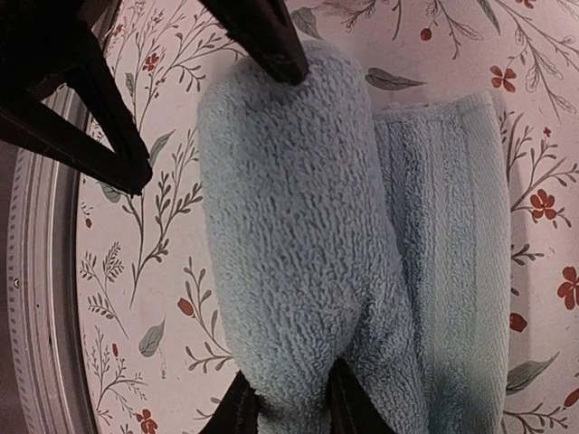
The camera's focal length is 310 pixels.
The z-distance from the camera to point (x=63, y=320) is 191 millimeters.
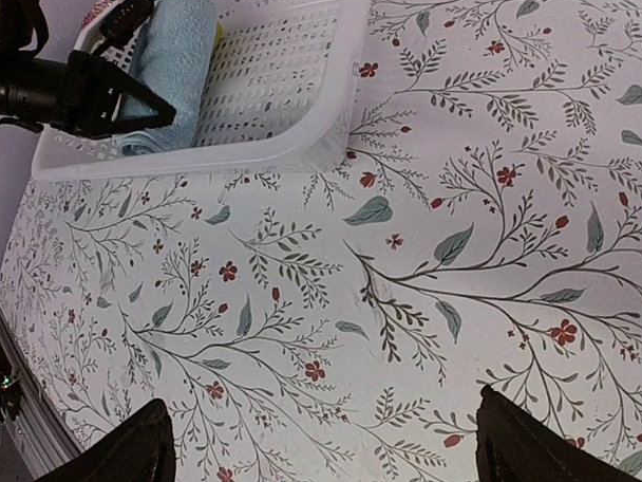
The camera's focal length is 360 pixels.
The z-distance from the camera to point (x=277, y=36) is 325 millimeters.
